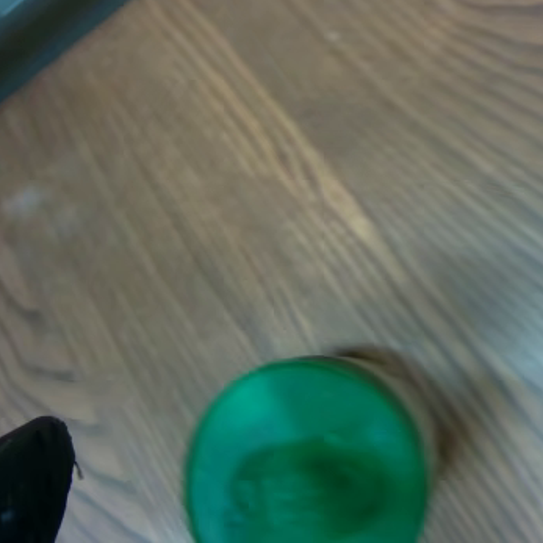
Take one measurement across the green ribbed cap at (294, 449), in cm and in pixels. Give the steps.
Real span ≈ 6.2 cm
Edge pixels: (190, 449), (423, 449)
Apparent span = 423 - 190 = 233 px
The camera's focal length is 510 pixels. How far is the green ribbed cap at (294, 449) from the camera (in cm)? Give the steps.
Distance from the camera = focal length × real span / apparent span = 510 × 6.2 / 233 = 13.6 cm
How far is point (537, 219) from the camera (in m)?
0.209
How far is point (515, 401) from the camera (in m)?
0.197
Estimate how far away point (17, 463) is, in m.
0.079
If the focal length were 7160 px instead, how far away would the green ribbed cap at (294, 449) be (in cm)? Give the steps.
Distance from the camera = focal length × real span / apparent span = 7160 × 6.2 / 233 = 190.5 cm
